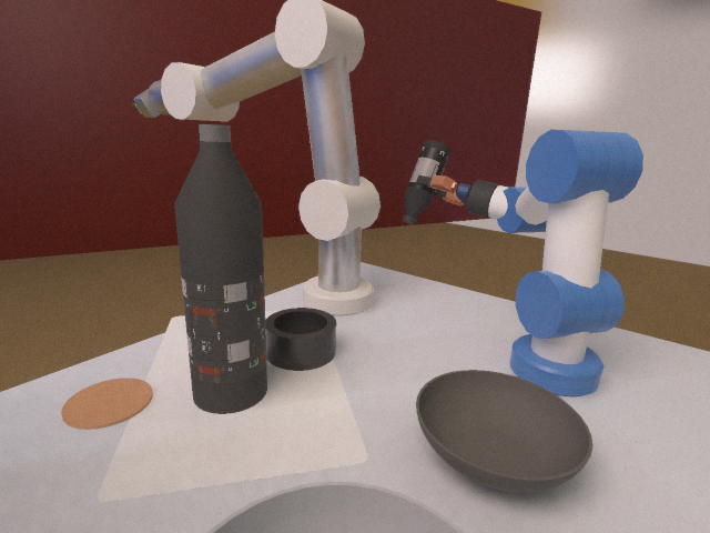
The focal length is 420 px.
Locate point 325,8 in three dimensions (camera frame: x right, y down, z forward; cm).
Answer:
(-4.3, -38.0, 61.7)

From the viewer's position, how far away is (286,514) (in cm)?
28.1

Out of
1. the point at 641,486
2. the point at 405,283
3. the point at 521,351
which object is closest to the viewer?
the point at 641,486

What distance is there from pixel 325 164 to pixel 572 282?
409mm

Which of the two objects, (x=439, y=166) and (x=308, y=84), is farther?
(x=439, y=166)

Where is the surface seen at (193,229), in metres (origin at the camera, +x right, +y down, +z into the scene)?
(-0.159, -0.036, 0.411)

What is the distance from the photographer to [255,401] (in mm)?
491

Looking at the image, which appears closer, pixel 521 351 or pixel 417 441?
pixel 417 441

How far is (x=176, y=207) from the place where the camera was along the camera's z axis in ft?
1.372

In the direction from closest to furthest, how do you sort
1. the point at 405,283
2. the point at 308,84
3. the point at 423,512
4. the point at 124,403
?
the point at 423,512 → the point at 124,403 → the point at 308,84 → the point at 405,283

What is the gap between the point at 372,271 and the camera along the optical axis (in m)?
0.982

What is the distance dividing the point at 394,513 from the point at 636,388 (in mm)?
443

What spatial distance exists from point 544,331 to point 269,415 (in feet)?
1.150

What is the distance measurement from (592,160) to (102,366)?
2.161 feet

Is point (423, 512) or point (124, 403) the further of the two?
point (124, 403)

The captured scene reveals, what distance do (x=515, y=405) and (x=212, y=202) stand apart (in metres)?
0.395

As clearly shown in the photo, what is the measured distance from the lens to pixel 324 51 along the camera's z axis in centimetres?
63.3

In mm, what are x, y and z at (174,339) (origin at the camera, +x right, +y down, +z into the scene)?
(-274, 110, 636)

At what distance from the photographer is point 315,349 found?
0.563 metres

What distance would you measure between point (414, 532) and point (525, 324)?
0.356 meters

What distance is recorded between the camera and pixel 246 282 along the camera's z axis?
442 mm

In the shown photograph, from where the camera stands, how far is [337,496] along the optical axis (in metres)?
0.287

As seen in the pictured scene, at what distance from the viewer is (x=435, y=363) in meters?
0.597
